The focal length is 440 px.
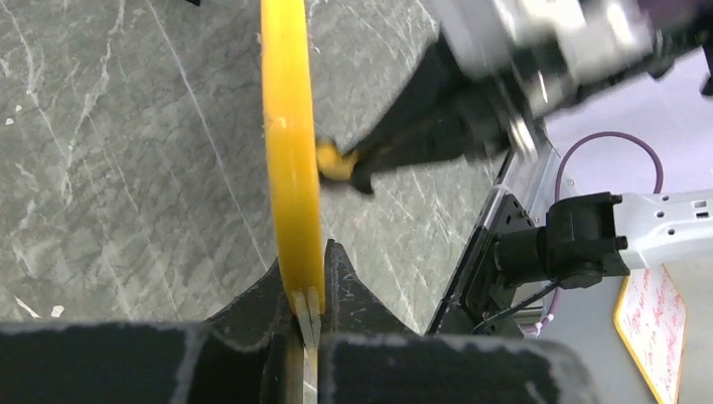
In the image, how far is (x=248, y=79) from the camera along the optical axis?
15.10 inches

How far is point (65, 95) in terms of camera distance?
0.930 feet

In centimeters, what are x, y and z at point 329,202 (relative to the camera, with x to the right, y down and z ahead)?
(-2.5, 0.0, 40.6)

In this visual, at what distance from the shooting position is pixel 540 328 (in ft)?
1.832

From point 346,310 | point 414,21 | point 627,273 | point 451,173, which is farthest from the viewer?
point 414,21

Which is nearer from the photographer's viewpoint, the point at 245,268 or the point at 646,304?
the point at 245,268

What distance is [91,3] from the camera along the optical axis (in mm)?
310

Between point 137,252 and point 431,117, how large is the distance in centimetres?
21.1

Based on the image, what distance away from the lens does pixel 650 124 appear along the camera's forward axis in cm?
65.1

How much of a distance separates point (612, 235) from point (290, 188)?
44.8cm

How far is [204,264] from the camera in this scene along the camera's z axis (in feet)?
1.033

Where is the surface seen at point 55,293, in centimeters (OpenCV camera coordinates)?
(-18.1, 5.5, 25.2)

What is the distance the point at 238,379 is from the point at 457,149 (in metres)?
0.212

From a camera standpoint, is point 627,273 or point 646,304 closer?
point 627,273

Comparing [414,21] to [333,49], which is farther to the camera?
[414,21]

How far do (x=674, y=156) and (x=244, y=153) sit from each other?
2.122ft

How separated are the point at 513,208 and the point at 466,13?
478 millimetres

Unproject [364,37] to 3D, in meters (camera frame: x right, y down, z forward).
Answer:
(0.008, -0.191, 0.504)

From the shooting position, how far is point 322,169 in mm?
273

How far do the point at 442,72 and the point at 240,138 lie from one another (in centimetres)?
21.0

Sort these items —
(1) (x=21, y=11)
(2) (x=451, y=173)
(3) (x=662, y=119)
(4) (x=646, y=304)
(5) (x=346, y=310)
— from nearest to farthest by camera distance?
1. (5) (x=346, y=310)
2. (1) (x=21, y=11)
3. (2) (x=451, y=173)
4. (3) (x=662, y=119)
5. (4) (x=646, y=304)

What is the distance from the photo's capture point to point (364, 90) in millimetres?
480

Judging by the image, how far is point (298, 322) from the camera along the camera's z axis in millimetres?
86
